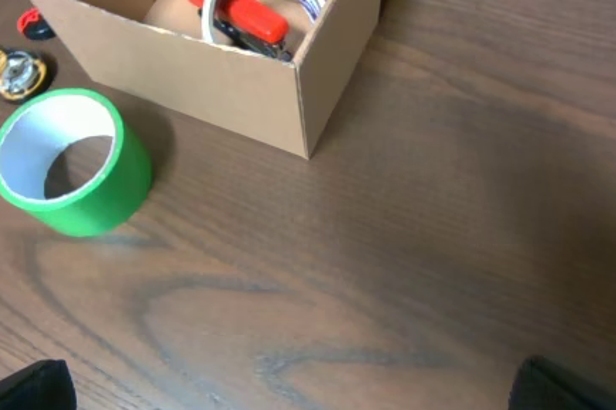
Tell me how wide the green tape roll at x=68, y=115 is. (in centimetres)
Maybe 10.0 centimetres.
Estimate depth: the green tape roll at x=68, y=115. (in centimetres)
Roughly 32.2 centimetres.
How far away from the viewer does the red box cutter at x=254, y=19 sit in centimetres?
The red box cutter at x=254, y=19 sits about 32.1 centimetres away.
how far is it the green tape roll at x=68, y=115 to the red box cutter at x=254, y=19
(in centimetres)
About 14.7 centimetres, straight-line.
